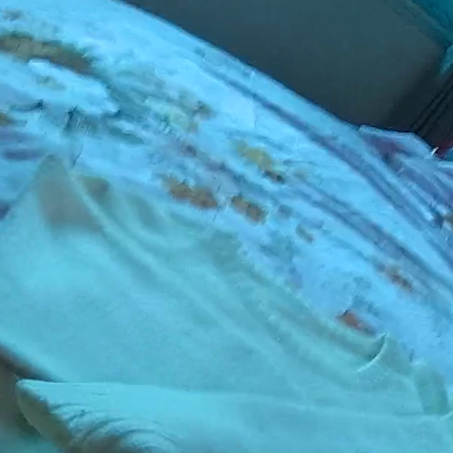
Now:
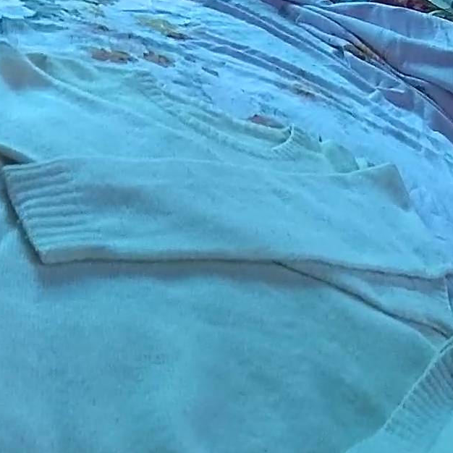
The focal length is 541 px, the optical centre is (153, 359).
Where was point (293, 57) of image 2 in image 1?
[393, 224]
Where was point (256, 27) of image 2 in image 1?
[359, 176]
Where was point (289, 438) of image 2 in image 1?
out of view
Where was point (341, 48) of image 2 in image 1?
[441, 217]
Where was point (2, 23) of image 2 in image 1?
[72, 117]
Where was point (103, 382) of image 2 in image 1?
out of view
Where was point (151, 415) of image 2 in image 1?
out of view
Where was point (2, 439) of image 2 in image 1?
out of view
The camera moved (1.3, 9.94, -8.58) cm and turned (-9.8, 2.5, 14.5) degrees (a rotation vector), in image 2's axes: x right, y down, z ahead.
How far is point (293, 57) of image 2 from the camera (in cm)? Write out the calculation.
In image 1: (393, 224)
Lens distortion: too large to triangulate
Depth by eye ≈ 73.0 cm
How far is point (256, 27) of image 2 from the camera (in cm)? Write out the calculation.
In image 1: (359, 176)
Lens distortion: too large to triangulate
Depth by eye ≈ 78.7 cm
